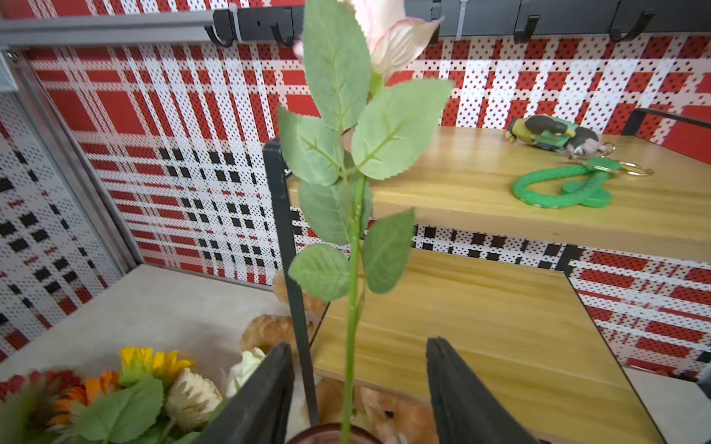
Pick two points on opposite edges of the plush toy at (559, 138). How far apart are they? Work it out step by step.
Actual size ≈ 2.4 cm
Opposite edges: (556, 151), (564, 120)
Size in pixels = √((564 - 556)² + (151 - 120)²) = 32 px
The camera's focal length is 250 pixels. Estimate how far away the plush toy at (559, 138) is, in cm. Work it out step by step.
Distance = focal length × actual size / size in pixels = 250 × 2.4 / 32 = 18.8 cm
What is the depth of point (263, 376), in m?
0.074
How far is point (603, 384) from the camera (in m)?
0.220
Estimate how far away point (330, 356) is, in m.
0.244
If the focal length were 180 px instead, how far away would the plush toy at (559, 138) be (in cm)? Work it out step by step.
Distance = focal length × actual size / size in pixels = 180 × 2.4 / 32 = 13.5 cm
